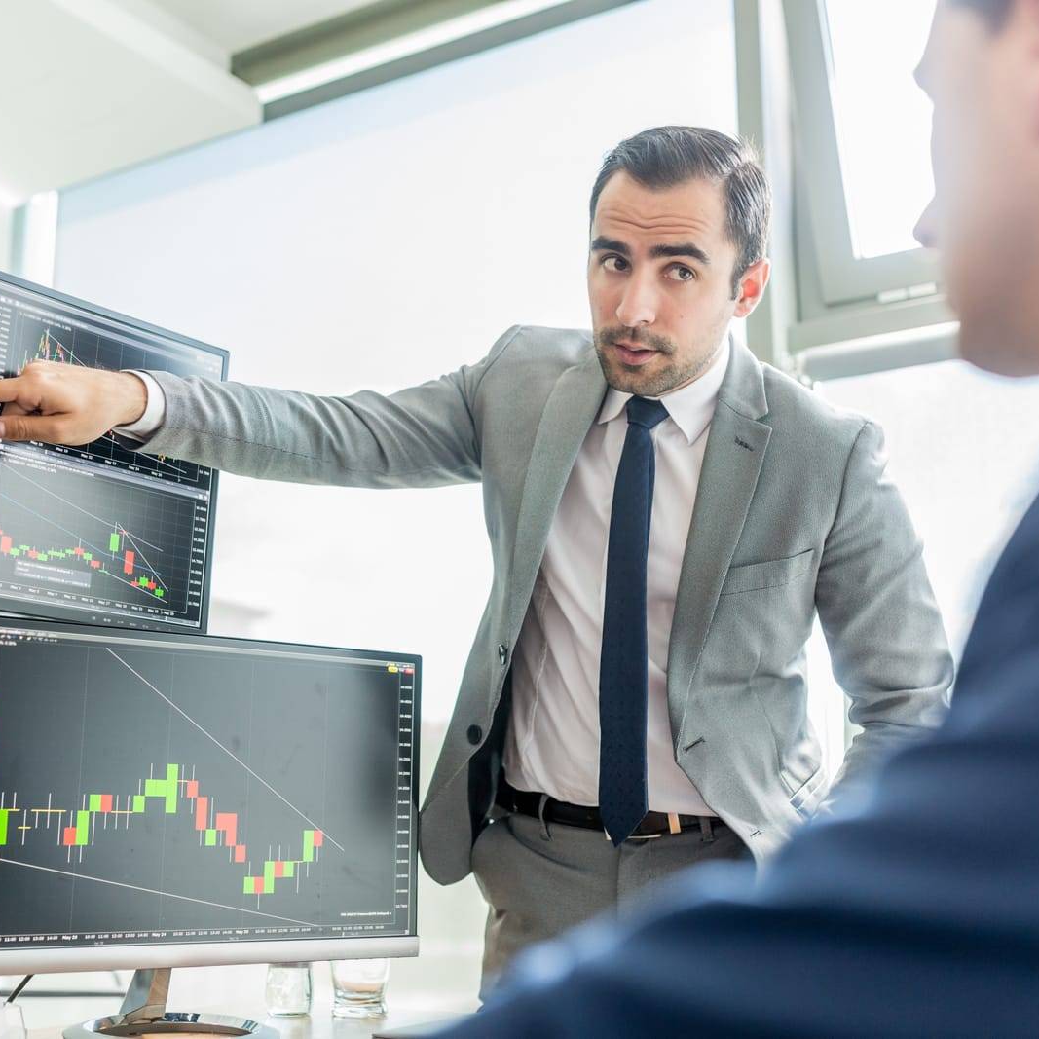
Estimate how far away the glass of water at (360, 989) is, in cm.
183.1
